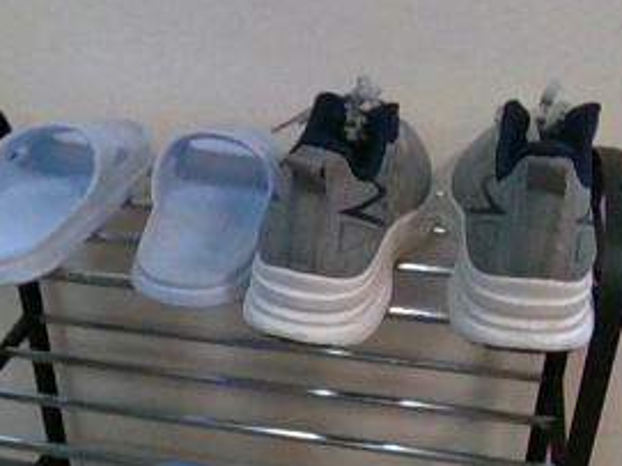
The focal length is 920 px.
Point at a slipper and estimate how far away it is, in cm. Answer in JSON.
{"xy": [56, 180], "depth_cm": 62.9}
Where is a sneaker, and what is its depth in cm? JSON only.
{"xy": [347, 210], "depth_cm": 54.0}
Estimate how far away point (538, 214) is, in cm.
49.8
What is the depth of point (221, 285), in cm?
57.8
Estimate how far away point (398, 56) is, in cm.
65.5
